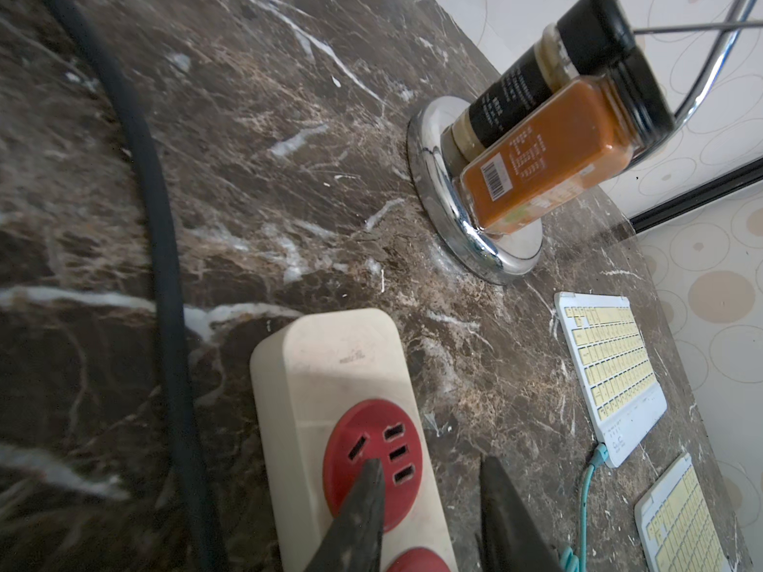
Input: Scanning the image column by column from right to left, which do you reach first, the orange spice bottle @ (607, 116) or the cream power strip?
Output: The orange spice bottle
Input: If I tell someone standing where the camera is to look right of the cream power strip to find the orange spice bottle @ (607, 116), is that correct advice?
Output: Yes
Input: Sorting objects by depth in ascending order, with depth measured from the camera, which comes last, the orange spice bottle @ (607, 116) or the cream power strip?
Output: The orange spice bottle
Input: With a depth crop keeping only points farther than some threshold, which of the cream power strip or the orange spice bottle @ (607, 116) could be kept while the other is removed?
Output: The orange spice bottle
